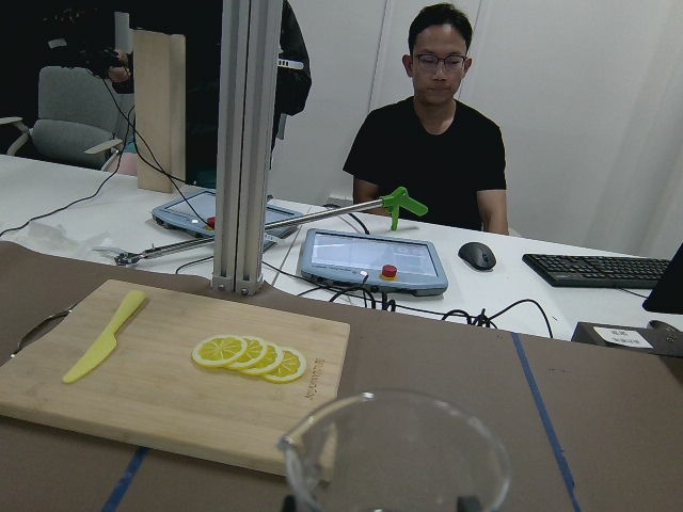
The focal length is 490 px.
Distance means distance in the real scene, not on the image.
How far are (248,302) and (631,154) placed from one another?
237.8 centimetres

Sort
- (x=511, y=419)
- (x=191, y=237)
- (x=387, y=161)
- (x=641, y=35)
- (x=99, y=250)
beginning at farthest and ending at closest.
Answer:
(x=641, y=35) > (x=387, y=161) > (x=191, y=237) > (x=99, y=250) > (x=511, y=419)

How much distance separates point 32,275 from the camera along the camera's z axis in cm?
67.1

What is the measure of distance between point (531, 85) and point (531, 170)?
0.42 metres

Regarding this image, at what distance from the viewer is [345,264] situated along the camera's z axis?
3.325 feet

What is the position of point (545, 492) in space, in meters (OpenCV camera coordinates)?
(0.189, 0.222, 0.459)

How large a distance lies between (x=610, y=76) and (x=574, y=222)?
0.74m

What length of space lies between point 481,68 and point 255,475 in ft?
7.64

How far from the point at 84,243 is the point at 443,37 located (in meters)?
1.04

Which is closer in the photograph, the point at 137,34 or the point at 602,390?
the point at 602,390

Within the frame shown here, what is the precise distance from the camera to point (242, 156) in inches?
24.12

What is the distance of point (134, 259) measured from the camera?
0.93 metres

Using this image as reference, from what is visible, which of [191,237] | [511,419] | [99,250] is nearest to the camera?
[511,419]

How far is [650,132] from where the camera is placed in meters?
2.14

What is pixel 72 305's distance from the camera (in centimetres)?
60.7

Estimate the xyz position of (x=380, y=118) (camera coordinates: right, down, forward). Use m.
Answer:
(0.120, -0.432, 1.575)

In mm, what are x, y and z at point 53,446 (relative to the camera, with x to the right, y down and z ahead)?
(-252, 168, 430)

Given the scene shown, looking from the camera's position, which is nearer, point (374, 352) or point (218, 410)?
point (218, 410)

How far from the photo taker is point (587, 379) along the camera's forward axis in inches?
24.75

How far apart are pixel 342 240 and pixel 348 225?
13.5 centimetres

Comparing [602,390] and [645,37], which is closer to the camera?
[602,390]

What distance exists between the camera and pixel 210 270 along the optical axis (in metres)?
0.96

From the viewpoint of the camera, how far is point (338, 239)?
3.679ft
